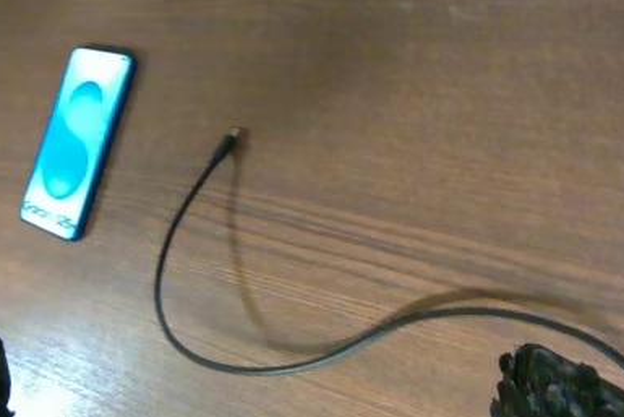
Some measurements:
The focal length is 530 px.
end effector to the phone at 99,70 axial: 36.7 centimetres
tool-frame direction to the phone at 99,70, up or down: down
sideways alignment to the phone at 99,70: 14.0 centimetres left
